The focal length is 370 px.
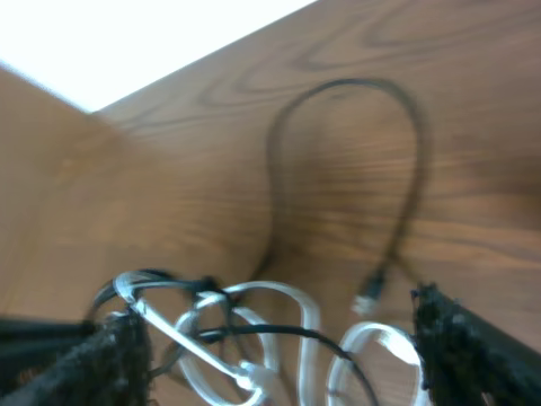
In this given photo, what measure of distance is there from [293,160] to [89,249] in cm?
45.1

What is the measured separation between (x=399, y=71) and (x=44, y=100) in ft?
2.859

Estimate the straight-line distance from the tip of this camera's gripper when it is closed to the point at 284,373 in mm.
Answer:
240

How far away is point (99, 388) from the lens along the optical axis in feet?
0.249

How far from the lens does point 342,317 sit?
11.57 inches

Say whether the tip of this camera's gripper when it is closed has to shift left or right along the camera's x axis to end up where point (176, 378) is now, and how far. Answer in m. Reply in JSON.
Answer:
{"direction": "left", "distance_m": 0.100}

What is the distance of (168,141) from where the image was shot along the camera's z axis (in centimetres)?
61.2

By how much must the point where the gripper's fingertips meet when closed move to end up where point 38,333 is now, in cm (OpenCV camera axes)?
(-13.2, 4.0, 11.2)

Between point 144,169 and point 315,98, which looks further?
point 144,169

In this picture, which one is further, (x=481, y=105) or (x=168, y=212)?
(x=168, y=212)

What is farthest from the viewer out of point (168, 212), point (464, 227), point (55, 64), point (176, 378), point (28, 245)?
point (28, 245)

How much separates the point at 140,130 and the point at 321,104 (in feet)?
1.427

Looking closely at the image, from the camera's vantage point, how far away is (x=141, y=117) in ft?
2.403

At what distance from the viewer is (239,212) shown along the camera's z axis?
1.388 feet

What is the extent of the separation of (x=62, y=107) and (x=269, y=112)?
706 mm

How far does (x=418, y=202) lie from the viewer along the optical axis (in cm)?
28.8

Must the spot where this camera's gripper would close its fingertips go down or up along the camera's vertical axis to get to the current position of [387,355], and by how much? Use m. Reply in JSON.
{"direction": "down", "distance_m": 0.075}

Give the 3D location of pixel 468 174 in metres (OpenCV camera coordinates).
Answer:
(0.147, -0.021, 0.272)

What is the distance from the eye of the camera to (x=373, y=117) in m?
0.349

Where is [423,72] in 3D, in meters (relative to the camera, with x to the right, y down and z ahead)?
(0.139, -0.119, 0.331)

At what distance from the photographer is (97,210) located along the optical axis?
27.36 inches

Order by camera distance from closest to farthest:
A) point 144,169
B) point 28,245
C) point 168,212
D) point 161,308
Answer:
point 161,308, point 168,212, point 144,169, point 28,245

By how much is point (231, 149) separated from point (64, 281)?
0.436 metres

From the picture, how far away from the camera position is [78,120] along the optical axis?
3.089 feet

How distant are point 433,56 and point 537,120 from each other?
11.4 cm

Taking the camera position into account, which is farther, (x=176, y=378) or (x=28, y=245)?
(x=28, y=245)

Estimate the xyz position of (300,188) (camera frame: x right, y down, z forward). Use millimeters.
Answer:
(31, -14, 376)
